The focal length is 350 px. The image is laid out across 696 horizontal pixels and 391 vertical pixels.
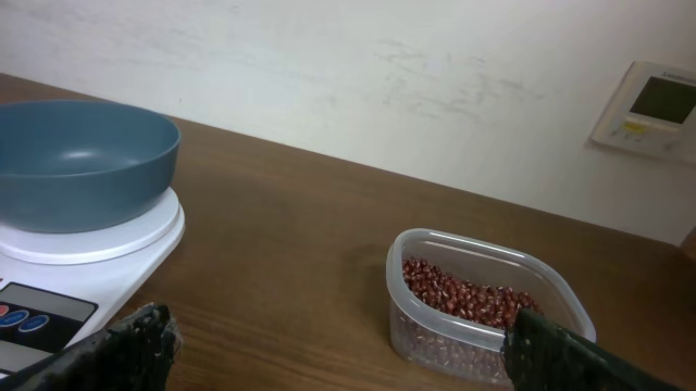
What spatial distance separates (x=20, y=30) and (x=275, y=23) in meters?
0.454

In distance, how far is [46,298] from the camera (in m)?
0.250

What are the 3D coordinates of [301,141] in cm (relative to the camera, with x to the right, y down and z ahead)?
(-7.6, -9.4, 62.9)

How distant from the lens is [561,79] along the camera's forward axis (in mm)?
530

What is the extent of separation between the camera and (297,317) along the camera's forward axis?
0.311 m

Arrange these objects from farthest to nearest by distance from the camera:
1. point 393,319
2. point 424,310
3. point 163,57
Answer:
point 163,57 → point 393,319 → point 424,310

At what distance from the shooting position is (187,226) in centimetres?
38.5

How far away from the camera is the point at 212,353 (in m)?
0.264

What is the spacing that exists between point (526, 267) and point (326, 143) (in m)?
0.391

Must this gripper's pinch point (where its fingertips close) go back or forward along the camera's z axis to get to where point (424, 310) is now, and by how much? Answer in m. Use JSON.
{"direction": "forward", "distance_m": 0.153}

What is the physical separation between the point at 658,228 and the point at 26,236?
2.861ft

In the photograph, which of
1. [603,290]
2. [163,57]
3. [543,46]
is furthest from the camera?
[163,57]

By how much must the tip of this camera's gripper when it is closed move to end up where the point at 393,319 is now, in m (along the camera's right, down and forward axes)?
(0.040, 0.069, 0.196)

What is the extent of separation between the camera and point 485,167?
23.88 inches

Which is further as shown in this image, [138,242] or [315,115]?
[315,115]

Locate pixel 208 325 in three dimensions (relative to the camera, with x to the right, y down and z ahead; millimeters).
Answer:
(-110, 106, 284)

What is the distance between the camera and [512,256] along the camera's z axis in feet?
1.093

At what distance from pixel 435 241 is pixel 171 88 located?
53.3 cm

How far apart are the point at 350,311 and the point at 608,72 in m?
0.516

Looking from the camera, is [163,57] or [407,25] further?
[163,57]

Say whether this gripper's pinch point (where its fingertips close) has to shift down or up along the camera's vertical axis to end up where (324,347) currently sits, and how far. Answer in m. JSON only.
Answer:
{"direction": "down", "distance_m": 0.091}

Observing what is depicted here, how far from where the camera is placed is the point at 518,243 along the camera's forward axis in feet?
1.661

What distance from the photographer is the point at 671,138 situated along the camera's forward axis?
54.2 cm

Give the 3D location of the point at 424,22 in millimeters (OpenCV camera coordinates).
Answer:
(118, -255, 519)

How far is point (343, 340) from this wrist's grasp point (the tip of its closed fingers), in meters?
0.224

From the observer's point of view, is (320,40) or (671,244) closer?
(320,40)

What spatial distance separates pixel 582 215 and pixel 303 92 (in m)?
0.533
